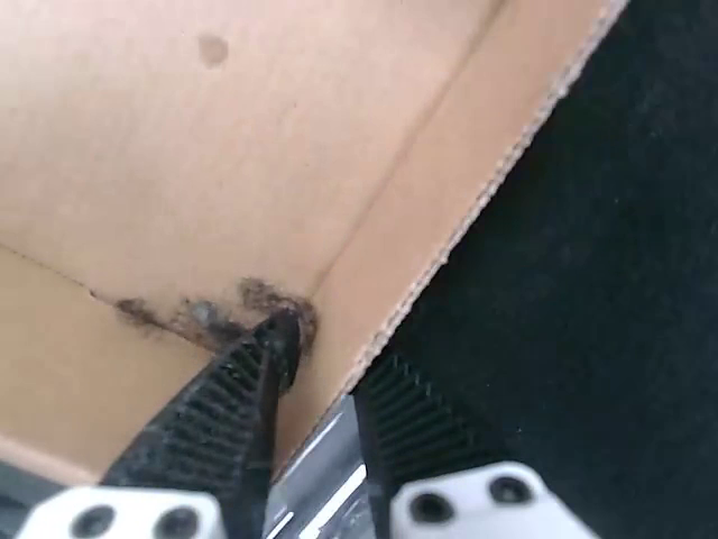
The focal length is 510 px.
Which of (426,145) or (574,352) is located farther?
(574,352)

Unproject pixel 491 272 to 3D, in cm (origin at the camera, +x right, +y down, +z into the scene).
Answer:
(3.9, 0.3, 14.3)

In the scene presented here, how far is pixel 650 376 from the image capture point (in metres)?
0.155

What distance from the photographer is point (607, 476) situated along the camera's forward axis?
16.1 cm

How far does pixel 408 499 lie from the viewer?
78 mm

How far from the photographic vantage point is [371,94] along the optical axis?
0.130 m

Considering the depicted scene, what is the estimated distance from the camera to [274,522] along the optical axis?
148 mm

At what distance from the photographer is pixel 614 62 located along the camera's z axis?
0.135m

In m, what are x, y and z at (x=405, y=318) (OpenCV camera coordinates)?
(0.015, 0.016, 0.144)

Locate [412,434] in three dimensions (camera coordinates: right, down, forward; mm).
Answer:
(11, 32, 94)

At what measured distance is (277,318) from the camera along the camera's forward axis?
0.418ft

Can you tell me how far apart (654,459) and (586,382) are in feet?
0.123

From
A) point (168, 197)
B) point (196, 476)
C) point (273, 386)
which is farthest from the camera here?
point (168, 197)

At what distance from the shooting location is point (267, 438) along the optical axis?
0.101 metres

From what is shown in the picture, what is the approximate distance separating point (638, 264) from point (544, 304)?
0.029 meters

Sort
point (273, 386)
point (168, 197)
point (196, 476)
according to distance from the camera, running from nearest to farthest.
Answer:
point (196, 476) < point (273, 386) < point (168, 197)

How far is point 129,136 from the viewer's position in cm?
12.7

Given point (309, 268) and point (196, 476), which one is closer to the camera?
point (196, 476)

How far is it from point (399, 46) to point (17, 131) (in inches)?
3.78

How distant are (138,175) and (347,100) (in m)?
0.057

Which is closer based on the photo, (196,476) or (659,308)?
(196,476)

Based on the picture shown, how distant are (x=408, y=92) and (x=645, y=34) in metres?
0.065

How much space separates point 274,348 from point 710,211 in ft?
0.422
